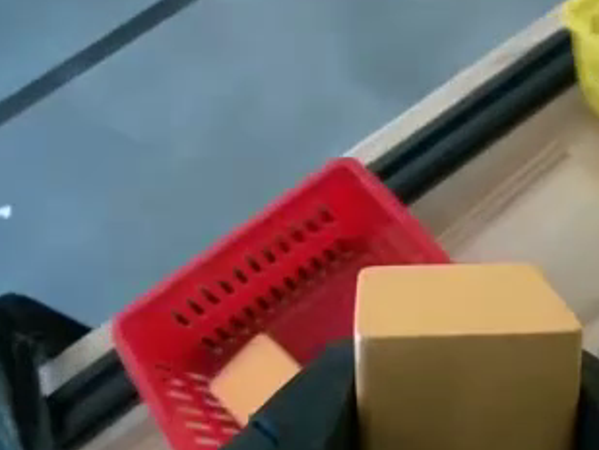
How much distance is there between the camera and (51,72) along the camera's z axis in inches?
68.18

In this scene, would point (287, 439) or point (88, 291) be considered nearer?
point (287, 439)

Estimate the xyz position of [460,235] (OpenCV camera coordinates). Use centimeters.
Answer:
(7.4, 0.5, 28.0)

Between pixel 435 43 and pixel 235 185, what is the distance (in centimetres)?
55.2

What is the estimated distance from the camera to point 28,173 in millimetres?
1582

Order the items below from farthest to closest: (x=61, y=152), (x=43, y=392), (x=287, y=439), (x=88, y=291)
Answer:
1. (x=61, y=152)
2. (x=88, y=291)
3. (x=43, y=392)
4. (x=287, y=439)

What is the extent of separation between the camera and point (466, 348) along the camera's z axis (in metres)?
0.077

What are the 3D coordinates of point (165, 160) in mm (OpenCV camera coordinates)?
(-292, -143, 1480)

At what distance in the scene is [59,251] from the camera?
1.442m

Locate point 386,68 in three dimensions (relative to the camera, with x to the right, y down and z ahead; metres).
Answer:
(0.201, -0.351, 1.427)

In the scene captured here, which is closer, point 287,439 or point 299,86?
point 287,439

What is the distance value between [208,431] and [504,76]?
0.205 meters

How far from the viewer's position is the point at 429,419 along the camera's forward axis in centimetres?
8.0

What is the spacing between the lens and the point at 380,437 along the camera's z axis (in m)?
0.081

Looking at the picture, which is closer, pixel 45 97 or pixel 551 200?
pixel 551 200

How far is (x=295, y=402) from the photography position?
0.080 m

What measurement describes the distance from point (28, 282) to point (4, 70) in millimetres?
658

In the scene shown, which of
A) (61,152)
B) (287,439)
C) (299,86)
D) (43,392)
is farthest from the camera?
(61,152)

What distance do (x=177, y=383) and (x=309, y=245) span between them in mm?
76

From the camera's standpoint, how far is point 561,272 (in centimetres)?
25.8

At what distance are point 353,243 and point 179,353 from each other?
8.7 centimetres

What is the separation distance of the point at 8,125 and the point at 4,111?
0.052m

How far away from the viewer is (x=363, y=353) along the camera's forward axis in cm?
8.0
